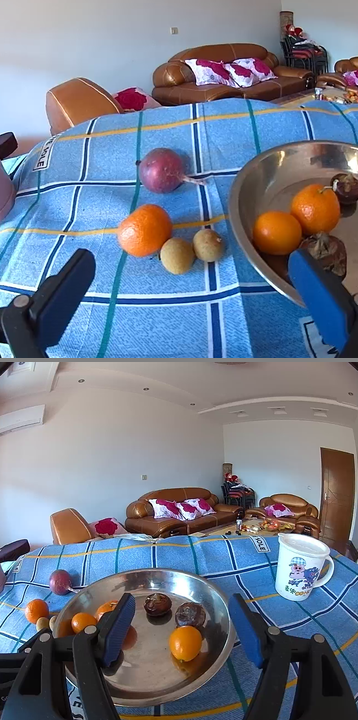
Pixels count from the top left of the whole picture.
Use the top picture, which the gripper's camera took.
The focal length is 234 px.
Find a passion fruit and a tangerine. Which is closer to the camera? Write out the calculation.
Passion fruit: at (161, 171), depth ≈ 24.4 cm
Tangerine: at (145, 231), depth ≈ 17.8 cm
Compare the depths: 17.8 < 24.4
Answer: tangerine
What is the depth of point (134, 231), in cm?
17.7
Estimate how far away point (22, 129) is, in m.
1.779
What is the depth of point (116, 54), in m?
2.080
